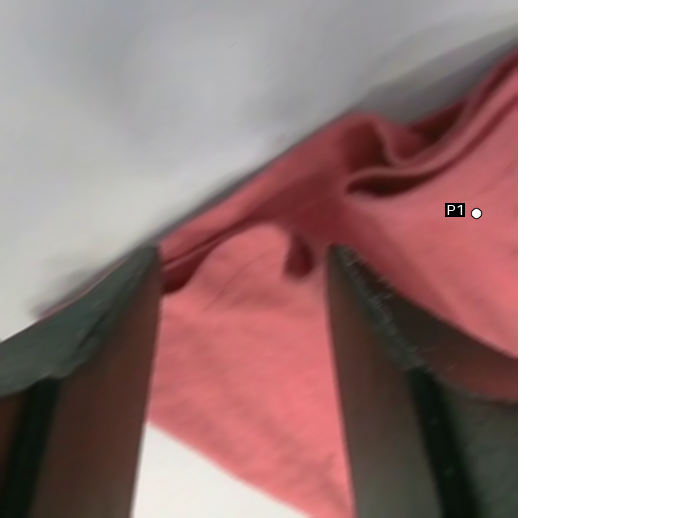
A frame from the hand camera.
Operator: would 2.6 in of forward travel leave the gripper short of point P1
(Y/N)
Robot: N
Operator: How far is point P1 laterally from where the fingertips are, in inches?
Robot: right: 2.8
